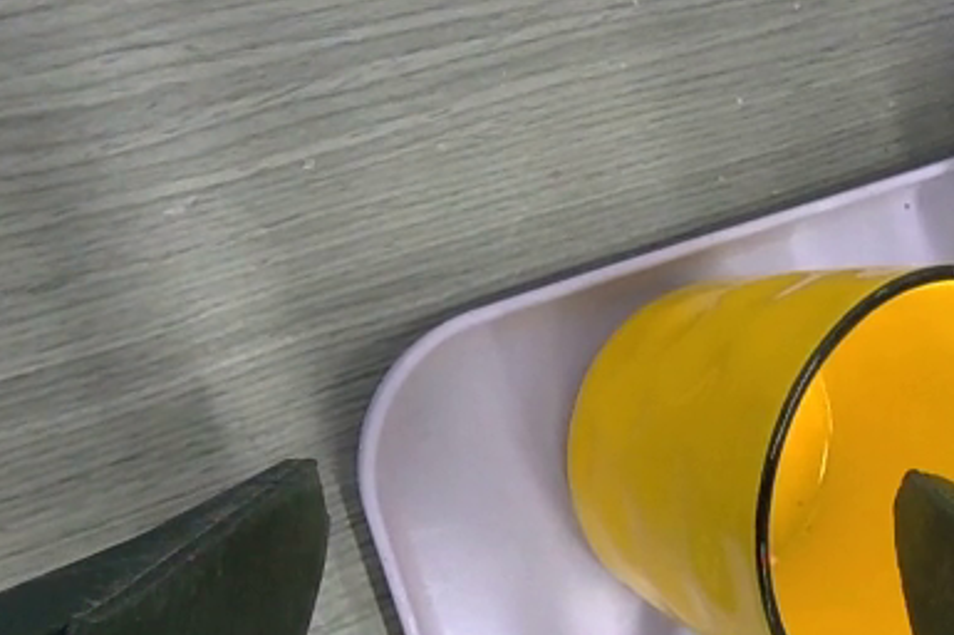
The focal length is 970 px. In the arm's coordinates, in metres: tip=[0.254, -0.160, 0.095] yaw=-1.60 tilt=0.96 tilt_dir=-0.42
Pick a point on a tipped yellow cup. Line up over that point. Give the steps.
Tipped yellow cup: pixel (697, 445)
Where the gripper would land: (444, 440)
Gap right in the picture ~ 0.025 m
Gap up in the picture ~ 0.004 m
Picture right, in the arm's axes = (cos(yaw), sin(yaw)) = (cos(-1.60), sin(-1.60)) = (-0.029, -1.000)
Picture up, in the arm's axes = (-sin(yaw), cos(yaw)) = (1.000, -0.029)
Move = gap right * picture right + gap up * picture up = 0.025 * (-0.029, -1.000) + 0.004 * (1.000, -0.029) = (0.003, -0.025) m
Goal = tip + move = (0.254, -0.160) + (0.003, -0.025) = (0.257, -0.185) m
Distance to move = sqrt(0.003**2 + (-0.025)**2) = 0.025 m
Lined up already (within 0.02 m)? 0.025 >= 0.02, so no
